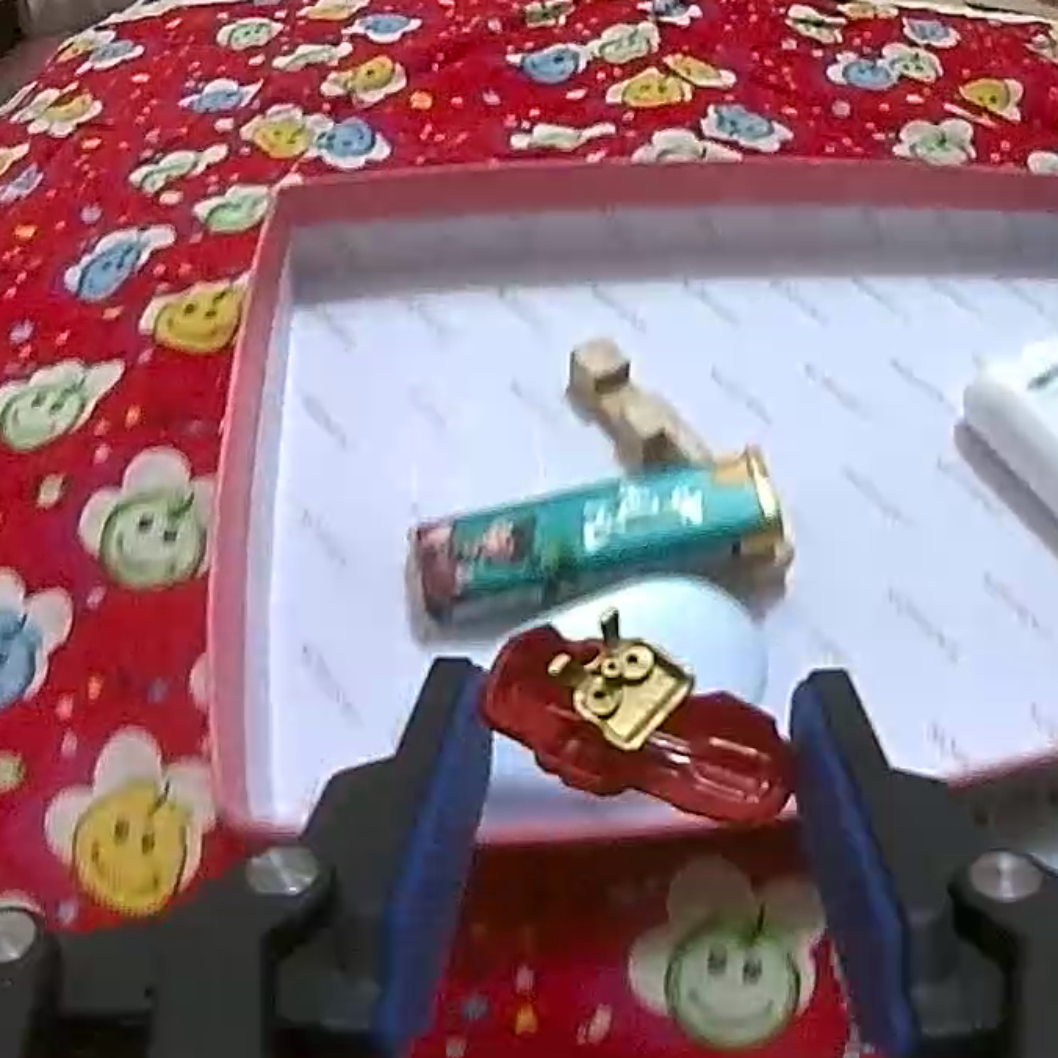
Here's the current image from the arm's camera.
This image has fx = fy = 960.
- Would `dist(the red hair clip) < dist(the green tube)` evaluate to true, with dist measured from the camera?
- Yes
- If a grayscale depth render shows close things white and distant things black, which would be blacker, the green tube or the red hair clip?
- The green tube
